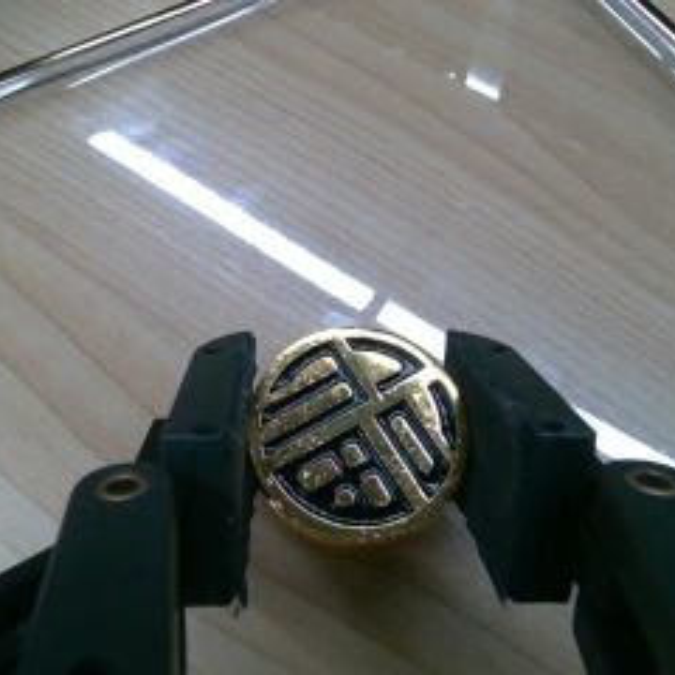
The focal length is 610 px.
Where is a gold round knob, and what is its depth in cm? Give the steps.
Position in the image: (358, 414)
Edges: (357, 330), (357, 544)
Size in pixels = 544 - 330 = 214 px
Physical size ~ 2.8 cm
Depth = focal length * physical size / size in pixels = 610 * 2.8 / 214 = 8.0 cm
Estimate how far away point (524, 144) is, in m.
0.15
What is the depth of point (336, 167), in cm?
14.6
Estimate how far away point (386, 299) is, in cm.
13.2
